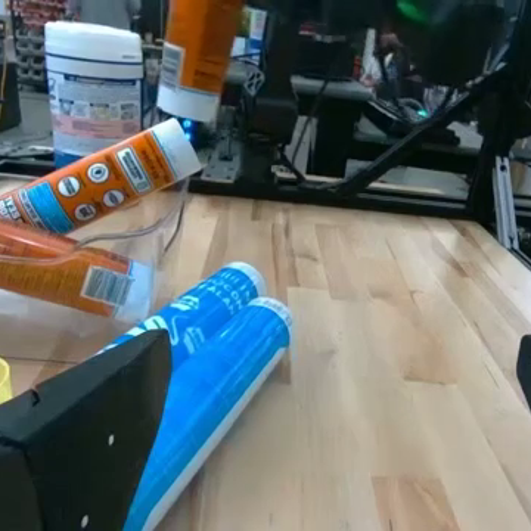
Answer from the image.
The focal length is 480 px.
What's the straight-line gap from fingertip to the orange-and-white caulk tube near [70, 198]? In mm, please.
314 mm
